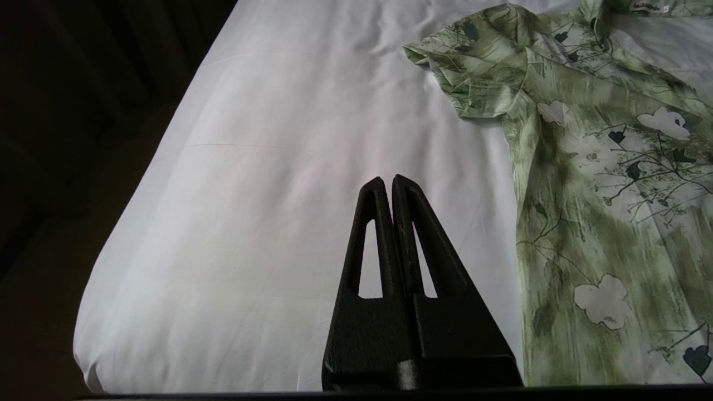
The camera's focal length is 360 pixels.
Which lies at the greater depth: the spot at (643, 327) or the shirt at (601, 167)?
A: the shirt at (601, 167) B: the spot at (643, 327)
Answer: A
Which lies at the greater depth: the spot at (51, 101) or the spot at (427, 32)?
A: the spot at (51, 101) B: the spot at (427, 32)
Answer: A
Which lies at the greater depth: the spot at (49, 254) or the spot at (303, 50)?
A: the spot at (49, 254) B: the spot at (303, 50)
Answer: A
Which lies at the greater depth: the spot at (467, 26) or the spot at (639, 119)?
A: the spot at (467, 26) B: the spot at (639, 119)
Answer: A
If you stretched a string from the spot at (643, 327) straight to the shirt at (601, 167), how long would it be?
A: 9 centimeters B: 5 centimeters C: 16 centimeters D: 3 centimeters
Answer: C
